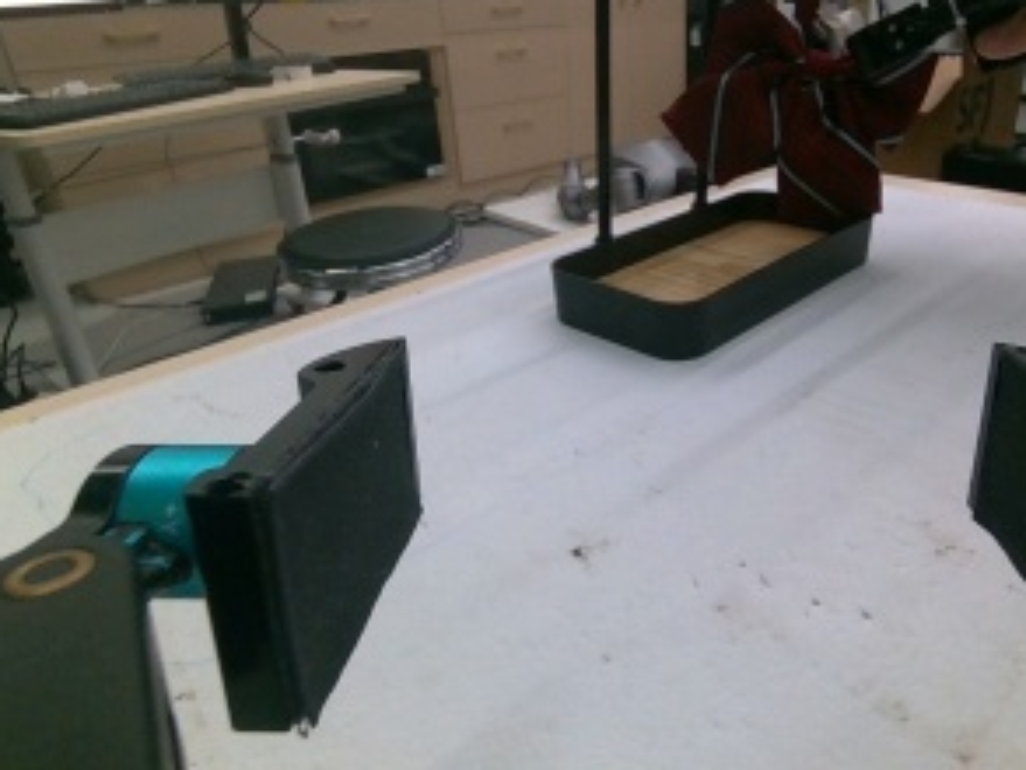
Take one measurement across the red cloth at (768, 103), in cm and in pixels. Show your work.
Physical size ≈ 10.9 cm
Edges: (701, 76), (873, 146)
Size in the image = sqrt((873 - 701)^2 + (146 - 76)^2) = 186 px
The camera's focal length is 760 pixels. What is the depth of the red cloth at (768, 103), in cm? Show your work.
Distance = focal length * physical size / size in the image = 760 * 10.9 / 186 = 44.5 cm
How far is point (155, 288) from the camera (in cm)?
227.3
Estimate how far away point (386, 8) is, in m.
2.49
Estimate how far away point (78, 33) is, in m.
1.97
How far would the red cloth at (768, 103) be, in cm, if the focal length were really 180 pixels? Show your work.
Distance = focal length * physical size / size in the image = 180 * 10.9 / 186 = 10.5 cm
